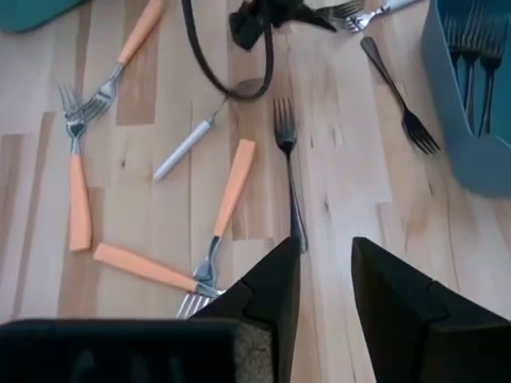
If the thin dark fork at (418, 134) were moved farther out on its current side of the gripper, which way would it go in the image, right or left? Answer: Right.
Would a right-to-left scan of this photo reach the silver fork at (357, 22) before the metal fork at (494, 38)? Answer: No.
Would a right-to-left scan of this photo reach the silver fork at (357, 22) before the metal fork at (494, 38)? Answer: No.
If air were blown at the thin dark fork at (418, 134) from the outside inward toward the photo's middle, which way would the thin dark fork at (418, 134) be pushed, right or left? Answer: Left.
